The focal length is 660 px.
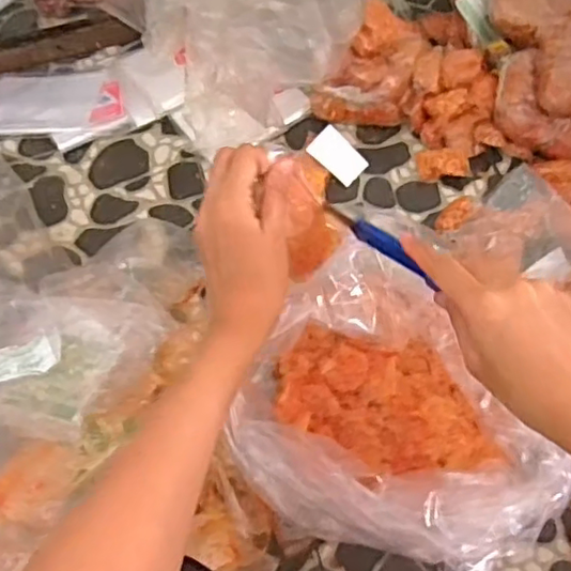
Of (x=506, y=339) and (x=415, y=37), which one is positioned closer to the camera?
(x=506, y=339)

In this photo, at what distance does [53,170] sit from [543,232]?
2.244 ft

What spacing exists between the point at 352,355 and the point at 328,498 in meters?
0.177

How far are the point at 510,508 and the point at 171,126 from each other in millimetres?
701

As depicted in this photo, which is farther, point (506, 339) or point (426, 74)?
point (426, 74)

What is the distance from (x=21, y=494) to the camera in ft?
2.008

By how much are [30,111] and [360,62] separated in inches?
19.68

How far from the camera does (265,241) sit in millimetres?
406

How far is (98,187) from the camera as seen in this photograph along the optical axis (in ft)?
3.140

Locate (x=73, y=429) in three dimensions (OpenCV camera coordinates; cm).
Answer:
(-18.9, 12.9, 61.7)

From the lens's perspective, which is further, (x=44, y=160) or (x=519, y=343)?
(x=44, y=160)

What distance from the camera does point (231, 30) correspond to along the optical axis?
784 millimetres

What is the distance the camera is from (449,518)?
583mm

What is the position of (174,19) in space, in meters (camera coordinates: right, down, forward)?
(-0.152, -0.373, 0.930)

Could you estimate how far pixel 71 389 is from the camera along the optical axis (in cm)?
64.5

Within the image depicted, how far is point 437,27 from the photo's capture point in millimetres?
1003

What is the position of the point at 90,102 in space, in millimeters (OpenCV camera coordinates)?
(-287, -275, 1004)

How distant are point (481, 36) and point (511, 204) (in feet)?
0.916

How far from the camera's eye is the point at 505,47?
90.2 cm

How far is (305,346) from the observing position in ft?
2.501

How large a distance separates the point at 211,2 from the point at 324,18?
0.134 m

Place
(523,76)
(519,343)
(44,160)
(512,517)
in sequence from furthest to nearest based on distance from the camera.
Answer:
(44,160) → (523,76) → (512,517) → (519,343)

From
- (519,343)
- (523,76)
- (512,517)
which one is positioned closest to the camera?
(519,343)
